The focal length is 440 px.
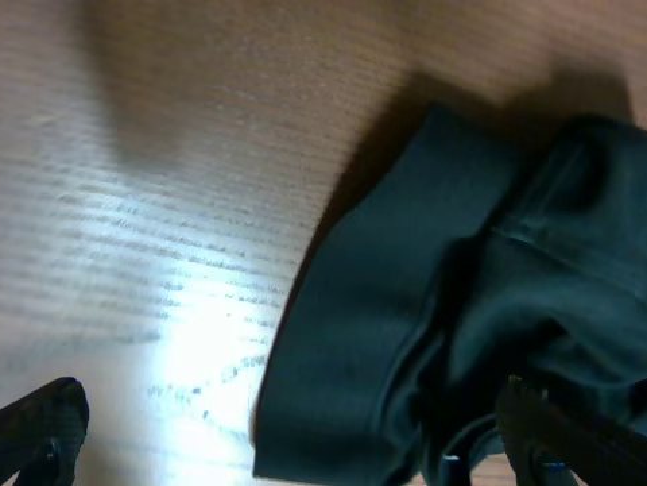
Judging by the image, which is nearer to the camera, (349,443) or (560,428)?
(560,428)

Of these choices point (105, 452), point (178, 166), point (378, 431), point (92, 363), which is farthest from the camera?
point (378, 431)

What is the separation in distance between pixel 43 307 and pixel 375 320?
0.141 meters

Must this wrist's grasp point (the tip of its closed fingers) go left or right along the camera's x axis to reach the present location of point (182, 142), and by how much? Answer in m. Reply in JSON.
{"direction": "left", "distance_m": 0.044}

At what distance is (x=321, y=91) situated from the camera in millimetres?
163

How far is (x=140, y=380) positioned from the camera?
19.4 cm

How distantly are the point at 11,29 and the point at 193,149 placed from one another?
6.6 cm

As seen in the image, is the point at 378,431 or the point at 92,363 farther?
the point at 378,431

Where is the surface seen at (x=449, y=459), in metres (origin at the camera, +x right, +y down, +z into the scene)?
(0.058, 0.101, 0.207)

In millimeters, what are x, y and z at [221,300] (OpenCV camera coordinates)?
(-45, 25, 188)

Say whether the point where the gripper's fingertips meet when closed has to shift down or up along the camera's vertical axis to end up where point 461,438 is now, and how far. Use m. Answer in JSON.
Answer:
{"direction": "down", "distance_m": 0.056}

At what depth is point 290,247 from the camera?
0.613 feet

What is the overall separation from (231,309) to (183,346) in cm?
2.8

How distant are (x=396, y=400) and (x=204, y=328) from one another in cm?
10.3

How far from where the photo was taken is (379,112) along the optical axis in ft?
0.567

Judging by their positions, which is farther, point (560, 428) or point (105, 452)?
point (105, 452)

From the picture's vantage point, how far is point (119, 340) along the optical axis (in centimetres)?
18.3

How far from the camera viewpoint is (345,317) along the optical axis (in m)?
0.201

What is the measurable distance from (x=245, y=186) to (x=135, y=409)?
0.393 feet

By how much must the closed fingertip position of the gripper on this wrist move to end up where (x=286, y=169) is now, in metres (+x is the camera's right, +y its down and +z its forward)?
(-0.007, -0.063, 0.077)

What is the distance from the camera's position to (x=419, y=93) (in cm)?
17.4

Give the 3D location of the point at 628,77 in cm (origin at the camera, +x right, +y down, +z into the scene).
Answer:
(13.1, -7.1, 19.6)

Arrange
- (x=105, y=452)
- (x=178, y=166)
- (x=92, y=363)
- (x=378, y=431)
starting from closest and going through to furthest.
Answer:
1. (x=178, y=166)
2. (x=92, y=363)
3. (x=105, y=452)
4. (x=378, y=431)

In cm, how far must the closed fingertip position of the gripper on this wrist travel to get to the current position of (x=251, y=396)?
13.1

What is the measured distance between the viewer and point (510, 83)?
18.3cm

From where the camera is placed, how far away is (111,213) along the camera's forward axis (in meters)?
0.160

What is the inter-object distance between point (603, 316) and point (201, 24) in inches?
7.56
